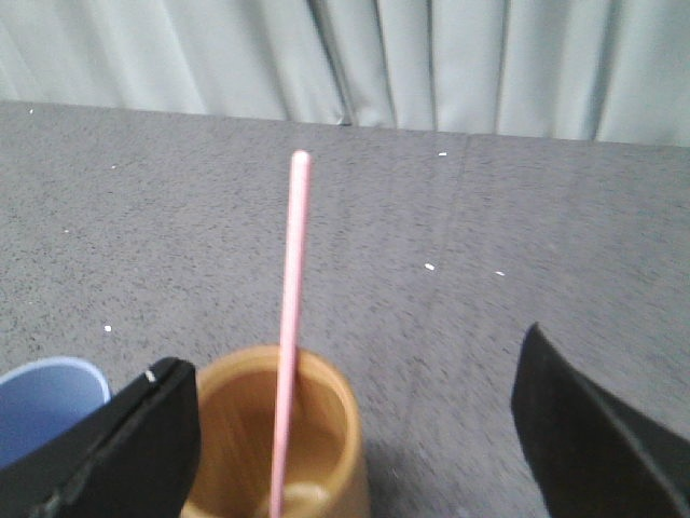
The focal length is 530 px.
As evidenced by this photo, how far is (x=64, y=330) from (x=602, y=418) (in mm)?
457

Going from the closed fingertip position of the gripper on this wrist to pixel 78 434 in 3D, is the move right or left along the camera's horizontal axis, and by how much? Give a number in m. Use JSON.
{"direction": "left", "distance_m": 0.044}

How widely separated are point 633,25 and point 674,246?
21.9 cm

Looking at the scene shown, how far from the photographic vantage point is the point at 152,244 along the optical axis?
524 mm

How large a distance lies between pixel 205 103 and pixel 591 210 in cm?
49.8

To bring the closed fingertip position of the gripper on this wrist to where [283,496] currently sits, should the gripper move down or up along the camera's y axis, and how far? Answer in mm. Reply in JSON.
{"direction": "down", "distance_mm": 87}

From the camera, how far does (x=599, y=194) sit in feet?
1.718

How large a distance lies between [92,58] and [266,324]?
51.3cm

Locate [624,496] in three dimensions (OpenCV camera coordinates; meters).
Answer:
(0.039, 0.034, 0.073)

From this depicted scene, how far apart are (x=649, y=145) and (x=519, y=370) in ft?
1.883

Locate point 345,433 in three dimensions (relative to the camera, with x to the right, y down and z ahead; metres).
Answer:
(0.002, 0.079, 0.226)

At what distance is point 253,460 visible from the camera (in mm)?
279

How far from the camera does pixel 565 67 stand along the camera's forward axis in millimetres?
567

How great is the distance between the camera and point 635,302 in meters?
0.418

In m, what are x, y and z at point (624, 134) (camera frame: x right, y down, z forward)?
(0.309, -0.122, 0.584)

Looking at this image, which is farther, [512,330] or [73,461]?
[512,330]

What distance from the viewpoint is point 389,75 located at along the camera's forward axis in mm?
616

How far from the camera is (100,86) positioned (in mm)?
753

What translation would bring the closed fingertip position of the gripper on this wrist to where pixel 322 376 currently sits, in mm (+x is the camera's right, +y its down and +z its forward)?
(-11, 26, 121)

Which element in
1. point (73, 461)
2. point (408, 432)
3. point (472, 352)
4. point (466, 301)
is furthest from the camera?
point (466, 301)

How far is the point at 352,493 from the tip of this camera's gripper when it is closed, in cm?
11.2

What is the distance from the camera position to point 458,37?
1.853 feet

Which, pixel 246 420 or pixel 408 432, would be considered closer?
pixel 246 420

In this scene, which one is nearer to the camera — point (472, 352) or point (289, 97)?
point (472, 352)

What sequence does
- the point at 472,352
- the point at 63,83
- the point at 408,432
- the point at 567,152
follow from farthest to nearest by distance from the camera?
the point at 63,83 > the point at 567,152 > the point at 472,352 > the point at 408,432

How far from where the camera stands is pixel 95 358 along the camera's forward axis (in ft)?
1.381

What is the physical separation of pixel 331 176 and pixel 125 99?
36.5 cm
